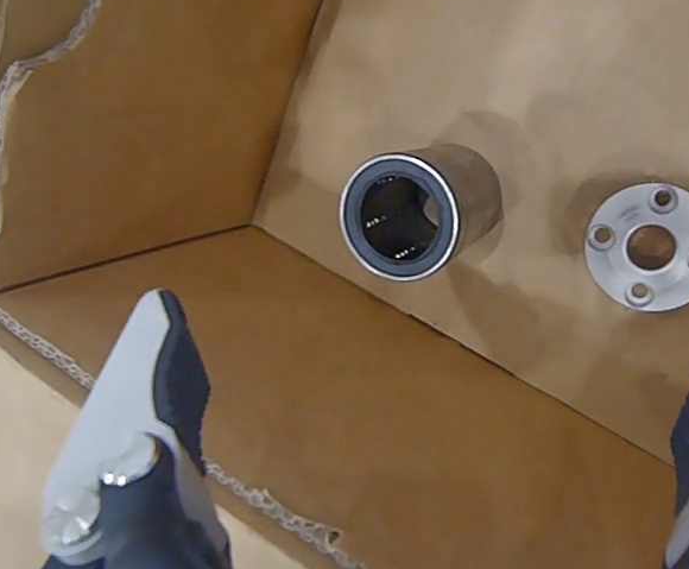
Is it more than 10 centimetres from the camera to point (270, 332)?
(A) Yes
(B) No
A
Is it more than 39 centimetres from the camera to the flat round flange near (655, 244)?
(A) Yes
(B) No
B
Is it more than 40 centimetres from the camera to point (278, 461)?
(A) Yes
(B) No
B
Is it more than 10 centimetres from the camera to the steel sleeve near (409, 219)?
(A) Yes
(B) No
A
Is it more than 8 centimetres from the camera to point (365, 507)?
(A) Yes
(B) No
A
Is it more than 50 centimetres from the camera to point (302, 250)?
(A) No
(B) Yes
A
